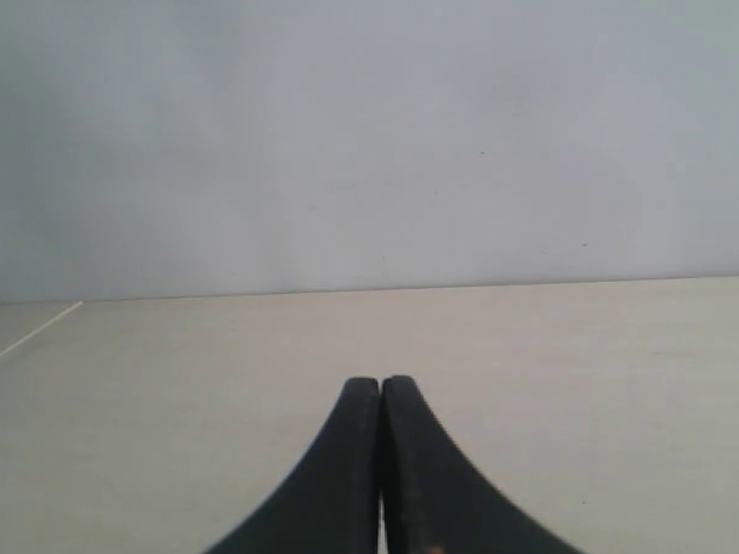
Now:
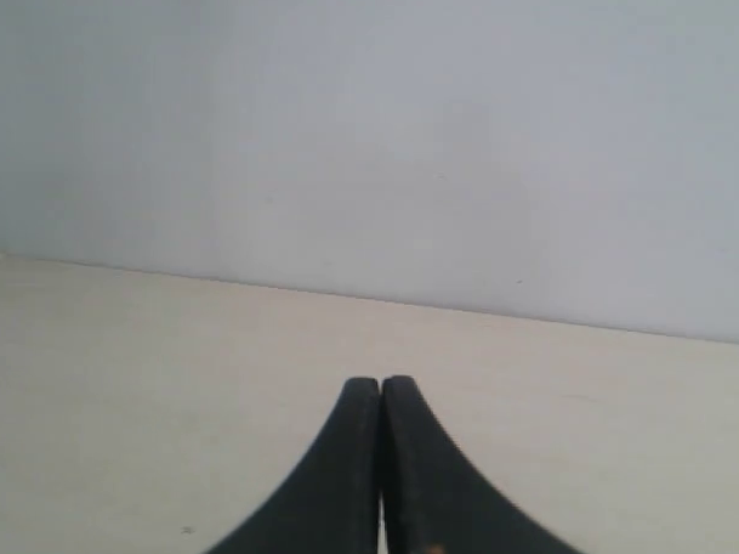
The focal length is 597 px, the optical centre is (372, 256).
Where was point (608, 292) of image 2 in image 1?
[694, 237]
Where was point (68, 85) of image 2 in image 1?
[124, 126]
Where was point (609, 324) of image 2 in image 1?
[701, 271]
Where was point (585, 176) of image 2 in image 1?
[649, 120]
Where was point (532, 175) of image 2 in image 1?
[591, 129]
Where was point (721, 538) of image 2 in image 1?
out of view
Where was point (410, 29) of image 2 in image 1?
[439, 4]
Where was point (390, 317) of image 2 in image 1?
[465, 299]
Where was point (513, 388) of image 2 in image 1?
[605, 352]
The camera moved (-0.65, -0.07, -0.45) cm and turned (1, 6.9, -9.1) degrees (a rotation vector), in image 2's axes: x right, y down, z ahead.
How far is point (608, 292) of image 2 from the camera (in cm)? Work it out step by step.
In image 1: (694, 237)
Lens distortion: small
Corrected for the turn = (694, 237) rotated by (-1, -6.9, 9.1) degrees = (605, 291)
Parallax in x = 605 - 608 = -3 px, too small to triangulate
Estimated depth ≈ 66.7 cm
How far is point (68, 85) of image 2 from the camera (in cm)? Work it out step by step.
In image 1: (124, 126)
Lens distortion: small
Corrected for the turn = (124, 126) rotated by (-1, -6.9, 9.1) degrees = (61, 84)
Parallax in x = 61 - 68 = -7 px, too small to triangulate
Estimated depth ≈ 72.2 cm
